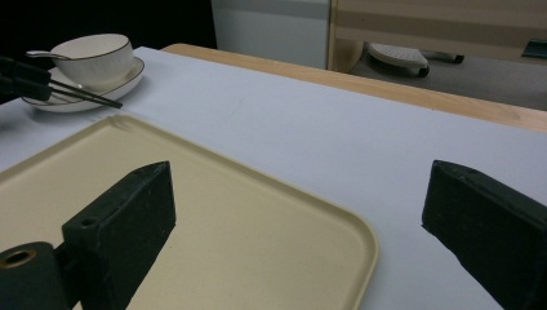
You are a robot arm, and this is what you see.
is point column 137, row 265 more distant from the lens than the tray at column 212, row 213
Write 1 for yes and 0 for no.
0
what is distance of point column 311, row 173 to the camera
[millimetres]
288 millimetres.
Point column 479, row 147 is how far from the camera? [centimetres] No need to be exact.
30 centimetres.
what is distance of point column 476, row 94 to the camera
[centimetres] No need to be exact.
141 centimetres.
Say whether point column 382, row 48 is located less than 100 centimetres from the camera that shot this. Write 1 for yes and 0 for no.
0
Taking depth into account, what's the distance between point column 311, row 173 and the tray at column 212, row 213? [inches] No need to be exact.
4 inches.
